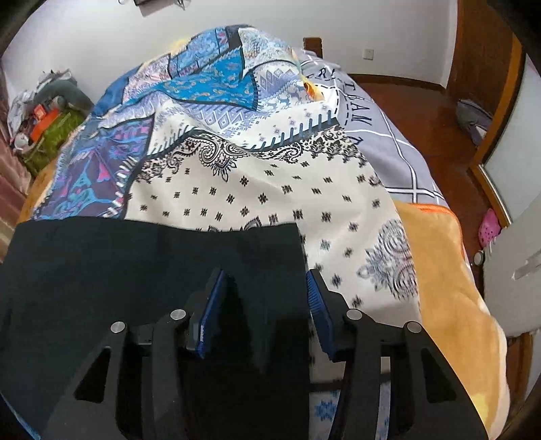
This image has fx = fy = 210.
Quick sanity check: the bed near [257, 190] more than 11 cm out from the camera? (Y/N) Y
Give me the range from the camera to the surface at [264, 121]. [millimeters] Estimated at 205 mm.
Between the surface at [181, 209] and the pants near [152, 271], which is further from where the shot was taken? The farther one is the surface at [181, 209].
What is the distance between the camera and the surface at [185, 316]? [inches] Roughly 2.8 in from the viewpoint.
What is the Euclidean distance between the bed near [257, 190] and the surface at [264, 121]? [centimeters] Just about 9.9 cm.
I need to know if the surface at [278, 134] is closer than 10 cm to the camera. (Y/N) N
